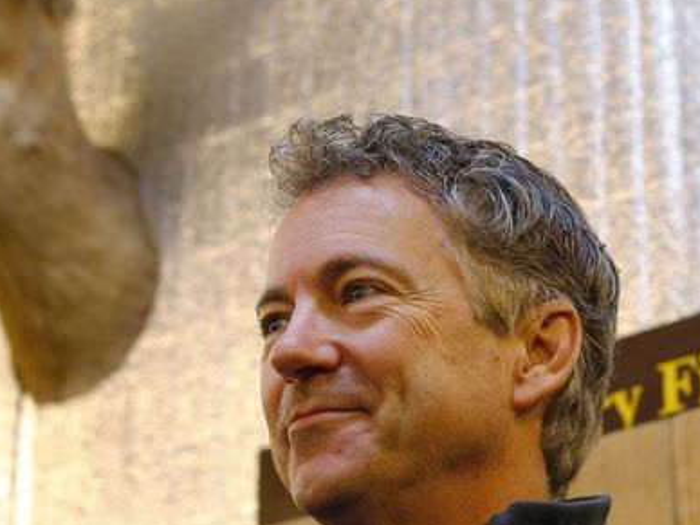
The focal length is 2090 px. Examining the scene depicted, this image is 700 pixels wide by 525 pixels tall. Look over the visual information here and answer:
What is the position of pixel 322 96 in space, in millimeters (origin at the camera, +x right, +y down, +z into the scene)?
(-59, -351, 4419)

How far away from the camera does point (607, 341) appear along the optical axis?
5.16 ft

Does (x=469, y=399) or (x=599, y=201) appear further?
(x=599, y=201)

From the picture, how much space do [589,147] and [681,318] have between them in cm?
49

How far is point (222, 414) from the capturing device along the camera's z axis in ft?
14.2

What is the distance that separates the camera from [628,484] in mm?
2875

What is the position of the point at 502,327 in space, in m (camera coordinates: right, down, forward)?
(0.11, 0.05, 1.49)

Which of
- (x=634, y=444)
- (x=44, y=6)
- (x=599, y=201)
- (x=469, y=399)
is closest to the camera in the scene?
(x=469, y=399)

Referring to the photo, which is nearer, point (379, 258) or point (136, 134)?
point (379, 258)

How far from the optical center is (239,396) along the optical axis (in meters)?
4.31

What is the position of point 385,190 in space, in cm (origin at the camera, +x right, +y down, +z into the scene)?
(3, -5, 153)

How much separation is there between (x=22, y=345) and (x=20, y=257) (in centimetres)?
23

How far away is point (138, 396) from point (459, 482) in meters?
3.13

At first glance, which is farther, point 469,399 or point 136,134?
point 136,134

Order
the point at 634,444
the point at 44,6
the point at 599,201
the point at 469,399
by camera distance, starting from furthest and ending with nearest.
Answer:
the point at 44,6
the point at 599,201
the point at 634,444
the point at 469,399

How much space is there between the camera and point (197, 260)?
4518 millimetres

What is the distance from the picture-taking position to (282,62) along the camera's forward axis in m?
4.54

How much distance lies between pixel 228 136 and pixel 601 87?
3.28 feet

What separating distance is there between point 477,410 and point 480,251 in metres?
0.12

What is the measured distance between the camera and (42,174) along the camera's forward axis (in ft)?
14.8

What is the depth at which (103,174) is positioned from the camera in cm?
461

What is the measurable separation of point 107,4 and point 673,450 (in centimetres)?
256

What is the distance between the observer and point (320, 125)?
5.34 ft
